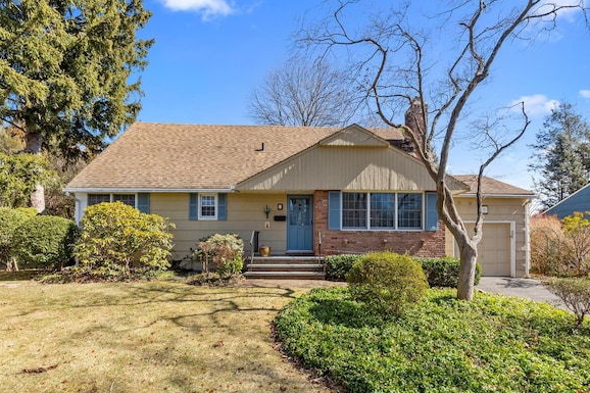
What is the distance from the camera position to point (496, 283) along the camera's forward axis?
10.5 meters

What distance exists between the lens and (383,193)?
11.0 m

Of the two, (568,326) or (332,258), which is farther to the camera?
(332,258)

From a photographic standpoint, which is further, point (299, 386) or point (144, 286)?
point (144, 286)

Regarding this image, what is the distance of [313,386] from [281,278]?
20.2 feet

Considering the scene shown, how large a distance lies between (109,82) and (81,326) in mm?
14289

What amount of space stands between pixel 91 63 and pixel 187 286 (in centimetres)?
1272

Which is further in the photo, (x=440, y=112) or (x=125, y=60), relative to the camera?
(x=125, y=60)

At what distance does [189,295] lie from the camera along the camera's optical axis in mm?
8054

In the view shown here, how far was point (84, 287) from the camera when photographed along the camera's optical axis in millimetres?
9022

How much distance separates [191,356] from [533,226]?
14.5 m

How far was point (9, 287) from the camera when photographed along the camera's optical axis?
9.12m

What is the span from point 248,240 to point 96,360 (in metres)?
7.37

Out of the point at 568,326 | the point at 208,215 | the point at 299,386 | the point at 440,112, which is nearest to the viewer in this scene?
the point at 299,386

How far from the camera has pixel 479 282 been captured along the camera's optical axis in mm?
9912

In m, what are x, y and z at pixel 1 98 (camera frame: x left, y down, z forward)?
(11.97, -3.99, 13.62)

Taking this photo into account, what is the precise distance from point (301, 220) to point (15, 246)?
928cm

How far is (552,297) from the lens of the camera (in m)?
8.43

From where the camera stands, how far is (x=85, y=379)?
413cm

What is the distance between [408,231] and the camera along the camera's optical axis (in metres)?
10.8

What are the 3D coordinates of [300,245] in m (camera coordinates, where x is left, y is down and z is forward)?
(-0.23, 1.85, 11.97)

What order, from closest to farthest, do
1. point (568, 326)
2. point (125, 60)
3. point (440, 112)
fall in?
1. point (568, 326)
2. point (440, 112)
3. point (125, 60)

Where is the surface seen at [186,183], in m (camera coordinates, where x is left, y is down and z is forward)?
(3.91, -0.47, 11.72)
